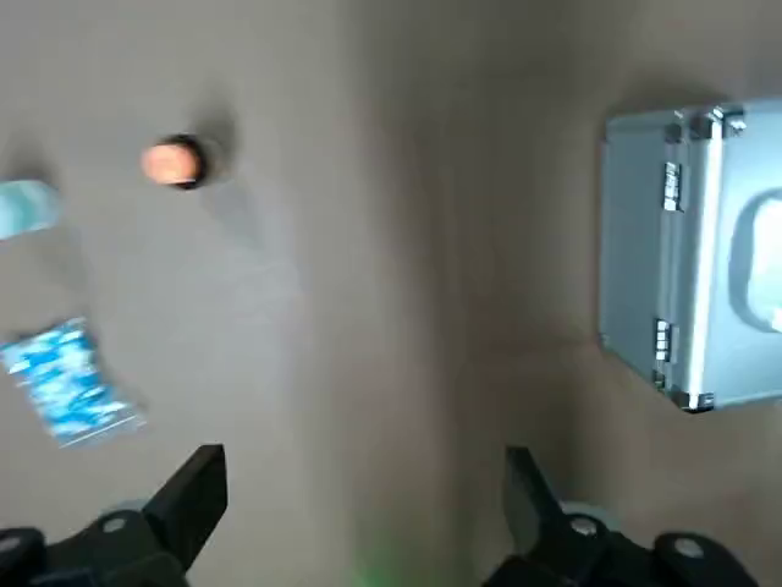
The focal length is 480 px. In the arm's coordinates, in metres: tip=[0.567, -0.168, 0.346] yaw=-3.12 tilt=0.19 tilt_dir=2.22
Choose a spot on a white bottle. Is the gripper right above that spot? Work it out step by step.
White bottle: pixel (28, 201)
Going straight down, the gripper lands at: (351, 255)
Error right in the image ≈ -0.284 m
Error up in the image ≈ 0.063 m
Image right, in the arm's axes = (cos(yaw), sin(yaw)) = (cos(-3.12), sin(-3.12)) = (-1.000, -0.022)
Image up, in the arm's axes = (-sin(yaw), cos(yaw)) = (0.022, -1.000)
Move = error right × image right + error up × image up = -0.284 × (-1.000, -0.022) + 0.063 × (0.022, -1.000) = (0.285, -0.057) m
New position = tip + move = (0.567, -0.168) + (0.285, -0.057) = (0.852, -0.225) m
Length of the move = √(0.285² + (-0.057)²) = 0.291 m
Lined up (within 0.02 m)? 0.291 ≥ 0.02, so no
